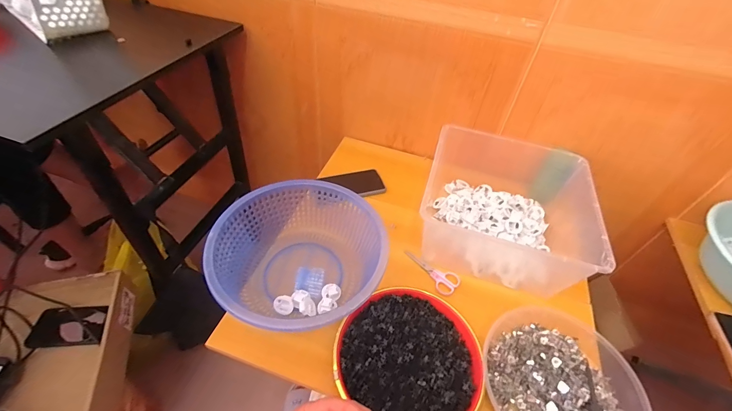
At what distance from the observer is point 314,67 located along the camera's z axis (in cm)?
80.2

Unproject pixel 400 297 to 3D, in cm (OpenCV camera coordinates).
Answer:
(5.8, 15.6, 55.9)

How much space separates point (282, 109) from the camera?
3.207 ft

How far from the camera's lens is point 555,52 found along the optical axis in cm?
62.4

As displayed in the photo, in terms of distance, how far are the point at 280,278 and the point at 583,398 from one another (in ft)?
1.65

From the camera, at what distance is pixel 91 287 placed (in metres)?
0.65

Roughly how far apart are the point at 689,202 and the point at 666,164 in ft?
0.41

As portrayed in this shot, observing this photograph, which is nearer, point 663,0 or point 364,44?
point 663,0

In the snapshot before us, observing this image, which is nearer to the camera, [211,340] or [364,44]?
[211,340]

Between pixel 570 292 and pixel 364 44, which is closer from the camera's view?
pixel 570 292

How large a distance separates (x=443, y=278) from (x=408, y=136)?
39.8 centimetres

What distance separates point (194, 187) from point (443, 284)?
108.2 centimetres

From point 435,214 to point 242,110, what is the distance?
0.67m

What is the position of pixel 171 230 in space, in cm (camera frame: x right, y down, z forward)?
(-76.3, 10.0, 129.7)

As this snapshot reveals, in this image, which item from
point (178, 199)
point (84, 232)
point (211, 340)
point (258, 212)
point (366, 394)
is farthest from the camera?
point (178, 199)

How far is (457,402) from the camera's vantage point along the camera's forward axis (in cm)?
45.9

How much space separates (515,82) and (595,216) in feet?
1.01

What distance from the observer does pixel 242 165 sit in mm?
1010

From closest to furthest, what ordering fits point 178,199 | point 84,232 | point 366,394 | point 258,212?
point 366,394
point 258,212
point 84,232
point 178,199

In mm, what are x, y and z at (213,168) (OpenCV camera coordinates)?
(-599, -146, 1296)

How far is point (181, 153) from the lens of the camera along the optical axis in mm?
772

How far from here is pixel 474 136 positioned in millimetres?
774

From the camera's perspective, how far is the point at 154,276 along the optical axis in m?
0.80
